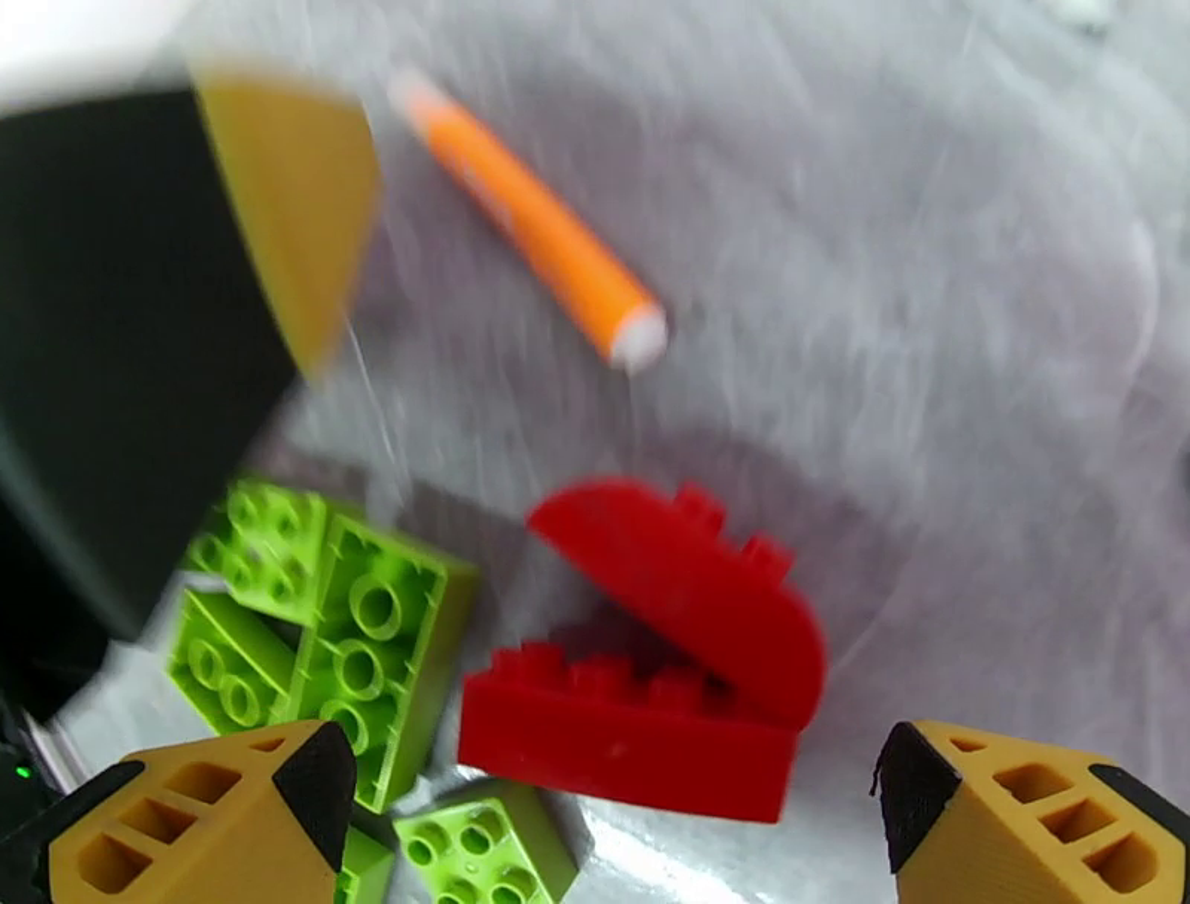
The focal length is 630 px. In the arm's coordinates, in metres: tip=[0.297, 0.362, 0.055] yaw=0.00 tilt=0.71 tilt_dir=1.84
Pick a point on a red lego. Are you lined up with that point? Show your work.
Red lego: at (667, 742)
Where the gripper would land if lowered vertically: (640, 745)
Error right in the picture ≈ 0.005 m
Error up in the picture ≈ 0.001 m
Picture right, in the arm's axes = (cos(yaw), sin(yaw)) = (cos(0.00), sin(0.00)) = (1.000, 0.000)
Picture up, in the arm's axes = (-sin(yaw), cos(yaw)) = (0.000, 1.000)
Move = error right × picture right + error up × picture up = 0.005 × (1.000, 0.000) + 0.001 × (0.000, 1.000) = (0.005, 0.001) m
Goal = tip + move = (0.297, 0.362) + (0.005, 0.001) = (0.302, 0.363) m
Length of the move = √(0.005² + 0.001²) = 0.005 m
Lined up (within 0.02 m)? 0.005 < 0.02, so yes
